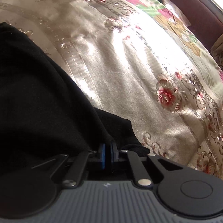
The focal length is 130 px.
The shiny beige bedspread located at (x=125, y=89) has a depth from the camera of 23.2 centimeters.
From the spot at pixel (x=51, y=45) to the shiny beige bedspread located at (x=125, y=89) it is 16.4 centimeters.
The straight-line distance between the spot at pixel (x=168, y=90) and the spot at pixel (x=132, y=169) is 25.4 centimeters.
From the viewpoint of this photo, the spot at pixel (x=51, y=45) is 19.9 centimeters away.
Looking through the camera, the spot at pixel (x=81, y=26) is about 23.7 centimeters away.
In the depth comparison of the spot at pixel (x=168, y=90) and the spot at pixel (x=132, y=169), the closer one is the spot at pixel (x=132, y=169).
